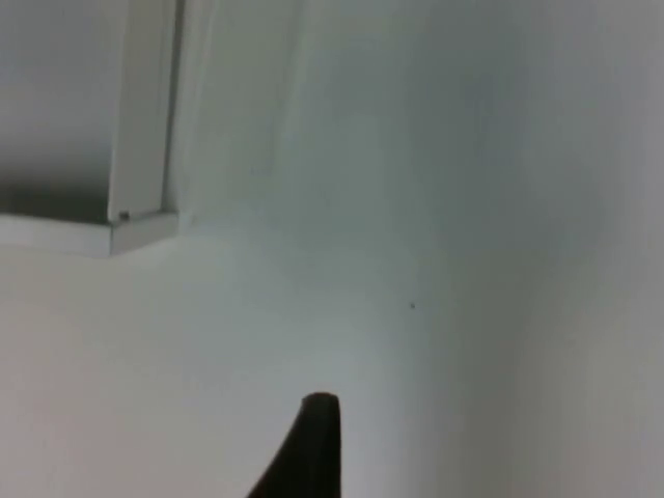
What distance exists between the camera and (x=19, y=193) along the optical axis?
30.8 centimetres

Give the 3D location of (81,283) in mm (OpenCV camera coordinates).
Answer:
(-120, 8, 308)

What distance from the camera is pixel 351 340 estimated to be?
0.982ft

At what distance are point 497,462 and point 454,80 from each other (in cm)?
17.8

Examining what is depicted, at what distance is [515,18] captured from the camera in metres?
0.287

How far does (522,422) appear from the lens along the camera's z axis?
0.970 feet

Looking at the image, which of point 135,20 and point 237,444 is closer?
point 135,20

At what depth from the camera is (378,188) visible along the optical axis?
295mm

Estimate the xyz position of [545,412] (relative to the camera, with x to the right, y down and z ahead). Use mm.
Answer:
(99, 67, 295)

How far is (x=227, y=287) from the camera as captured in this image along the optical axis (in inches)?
11.91

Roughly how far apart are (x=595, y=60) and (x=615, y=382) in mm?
146

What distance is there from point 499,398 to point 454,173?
0.350 feet

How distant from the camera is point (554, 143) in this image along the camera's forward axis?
0.288 meters

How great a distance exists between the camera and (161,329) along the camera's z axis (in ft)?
1.004

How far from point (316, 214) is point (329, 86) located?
0.059 metres

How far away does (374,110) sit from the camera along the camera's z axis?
29.4 centimetres

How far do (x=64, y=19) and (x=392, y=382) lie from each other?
0.232 metres

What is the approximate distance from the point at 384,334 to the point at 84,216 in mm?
155

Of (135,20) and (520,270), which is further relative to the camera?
(520,270)

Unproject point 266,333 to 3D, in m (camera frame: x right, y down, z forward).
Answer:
(-0.031, 0.032, 0.302)
